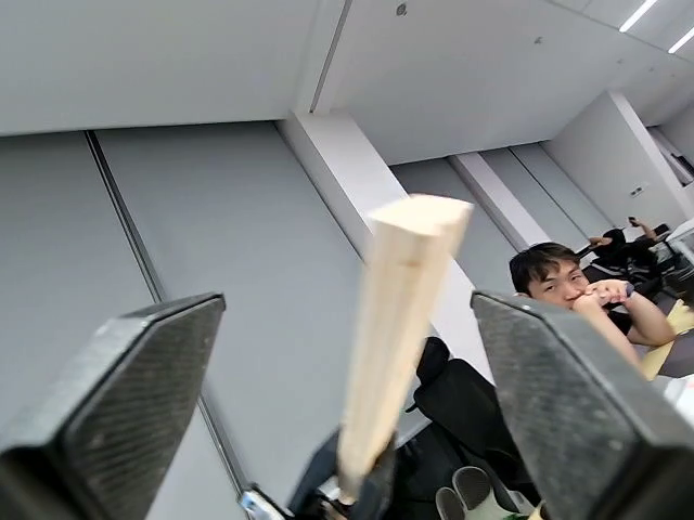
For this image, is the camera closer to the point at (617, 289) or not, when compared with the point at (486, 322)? nope
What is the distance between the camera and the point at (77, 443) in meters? 0.050 m
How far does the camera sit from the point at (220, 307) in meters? 0.097 m
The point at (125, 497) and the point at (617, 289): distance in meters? 1.260 m
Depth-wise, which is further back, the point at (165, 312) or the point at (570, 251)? the point at (570, 251)
